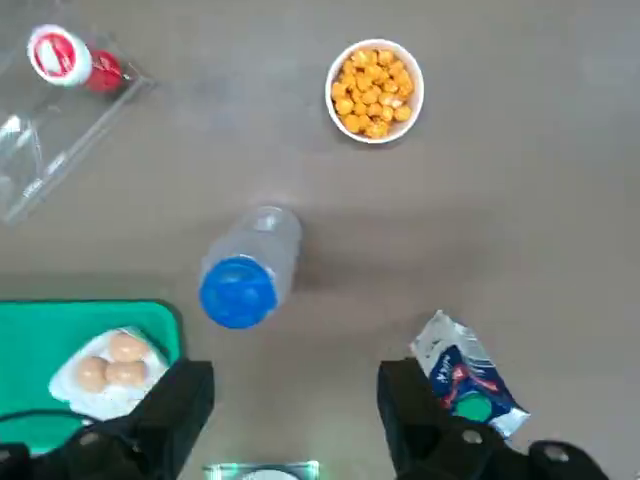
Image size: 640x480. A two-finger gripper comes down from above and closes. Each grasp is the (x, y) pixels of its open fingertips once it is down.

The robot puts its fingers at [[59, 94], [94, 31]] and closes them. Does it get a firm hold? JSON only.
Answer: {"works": true}

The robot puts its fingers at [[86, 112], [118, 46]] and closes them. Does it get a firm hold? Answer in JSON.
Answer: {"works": false, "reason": "slips"}

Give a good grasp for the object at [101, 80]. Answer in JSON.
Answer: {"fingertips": [[70, 96], [79, 25]]}

